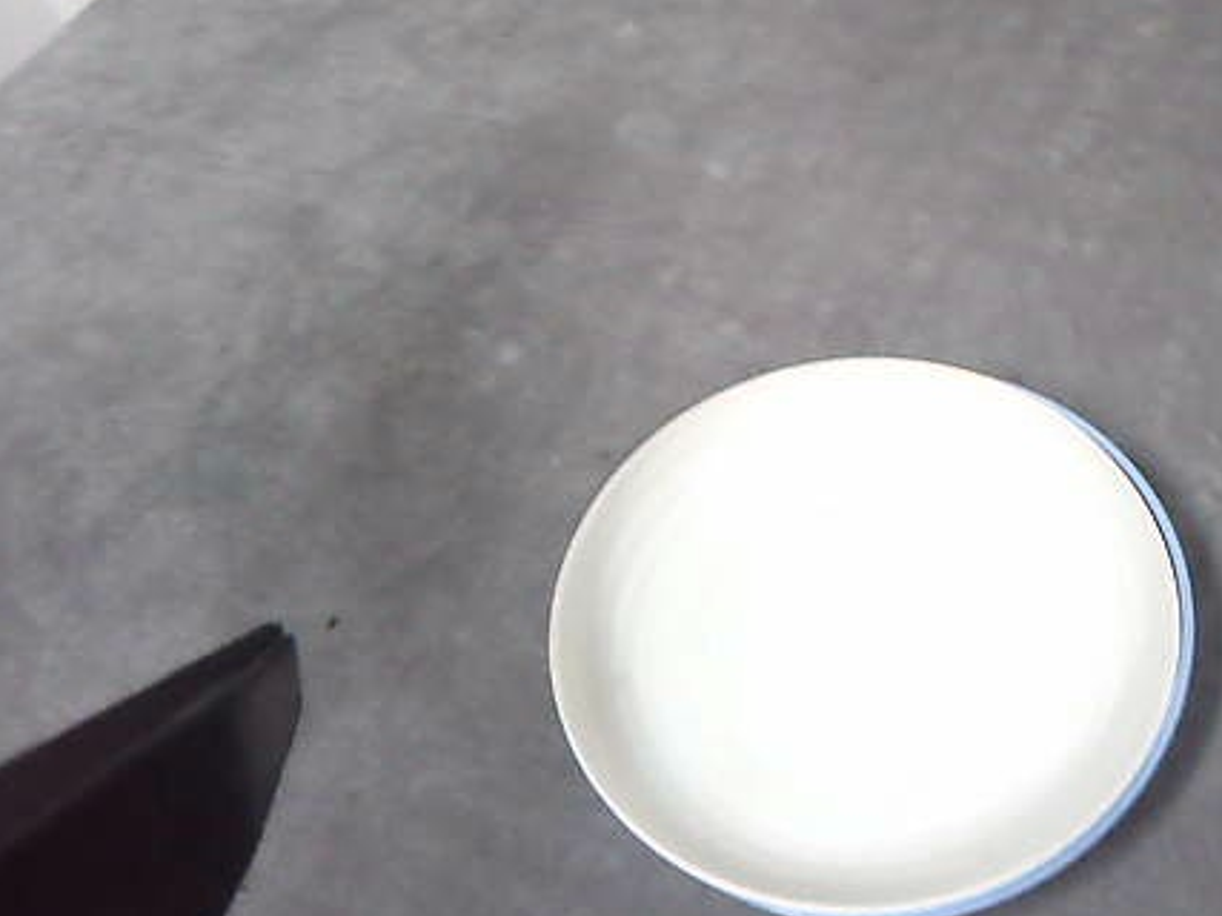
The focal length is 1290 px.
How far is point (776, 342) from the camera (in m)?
0.535
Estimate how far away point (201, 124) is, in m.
0.730
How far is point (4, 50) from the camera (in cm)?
140.4
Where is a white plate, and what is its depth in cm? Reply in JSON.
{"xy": [871, 616], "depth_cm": 44.2}
